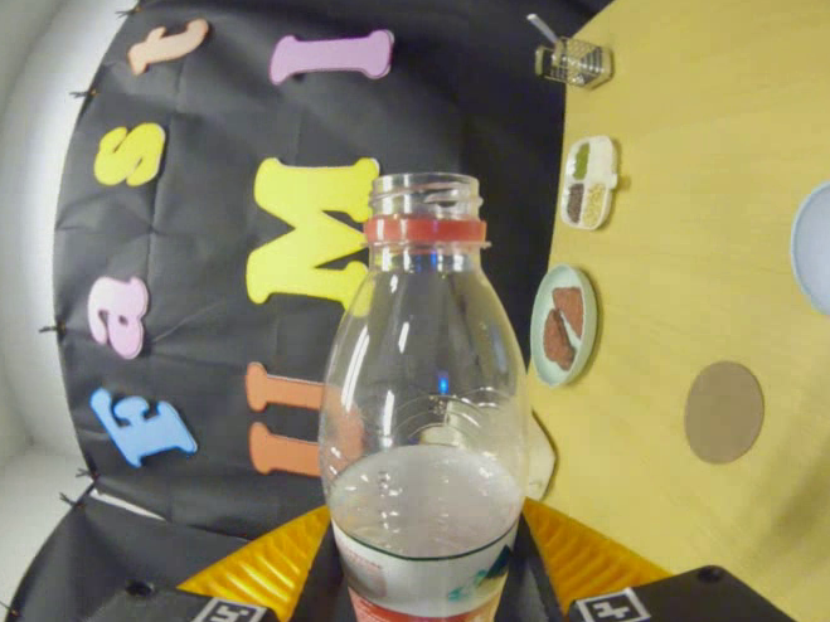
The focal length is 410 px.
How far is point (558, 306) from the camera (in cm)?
60.9
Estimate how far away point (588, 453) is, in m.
0.49
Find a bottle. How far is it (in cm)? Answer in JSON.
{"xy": [422, 411], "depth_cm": 9.4}
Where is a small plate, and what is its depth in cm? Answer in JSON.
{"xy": [567, 276], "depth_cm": 58.7}
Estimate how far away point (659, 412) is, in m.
0.36
